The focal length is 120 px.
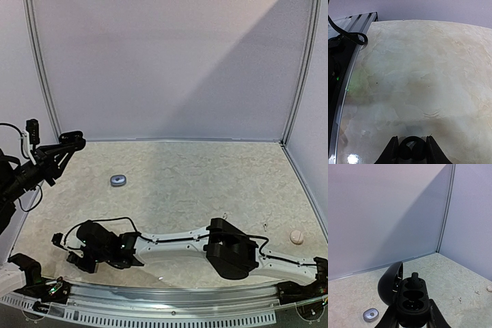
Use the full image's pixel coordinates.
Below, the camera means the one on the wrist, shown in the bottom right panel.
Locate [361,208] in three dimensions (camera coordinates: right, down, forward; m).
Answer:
(-0.239, -0.185, 0.525)

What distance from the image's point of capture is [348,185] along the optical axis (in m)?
0.434

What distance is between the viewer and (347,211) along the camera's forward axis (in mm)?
481

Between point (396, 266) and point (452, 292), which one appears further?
point (452, 292)

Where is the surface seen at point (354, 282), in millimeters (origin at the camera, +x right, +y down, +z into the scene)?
(-288, 190, 534)

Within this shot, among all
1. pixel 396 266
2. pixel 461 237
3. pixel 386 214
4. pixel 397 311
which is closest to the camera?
pixel 397 311

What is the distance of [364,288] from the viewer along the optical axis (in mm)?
515

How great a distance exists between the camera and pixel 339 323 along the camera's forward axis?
1.018ft

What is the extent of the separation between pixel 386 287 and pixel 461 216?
0.963 m

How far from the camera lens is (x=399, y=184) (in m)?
0.600

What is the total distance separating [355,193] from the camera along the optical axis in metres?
0.474

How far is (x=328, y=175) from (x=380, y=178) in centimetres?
26.8

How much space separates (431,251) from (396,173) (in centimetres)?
74.0

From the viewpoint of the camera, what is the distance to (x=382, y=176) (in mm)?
520

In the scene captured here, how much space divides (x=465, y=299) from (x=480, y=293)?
0.129m

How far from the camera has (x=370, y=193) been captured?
1.710ft

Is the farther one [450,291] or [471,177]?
[471,177]
